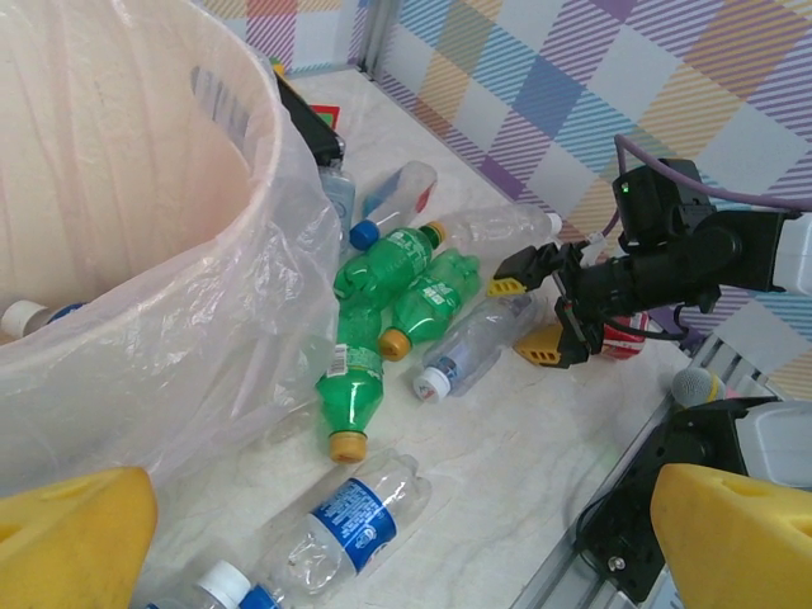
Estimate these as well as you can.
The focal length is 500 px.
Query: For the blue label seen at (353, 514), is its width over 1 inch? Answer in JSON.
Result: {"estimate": true}
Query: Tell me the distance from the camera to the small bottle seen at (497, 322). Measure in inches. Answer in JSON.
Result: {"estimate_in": 20.8}
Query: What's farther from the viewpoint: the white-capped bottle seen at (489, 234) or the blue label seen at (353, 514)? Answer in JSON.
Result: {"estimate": "white-capped bottle"}
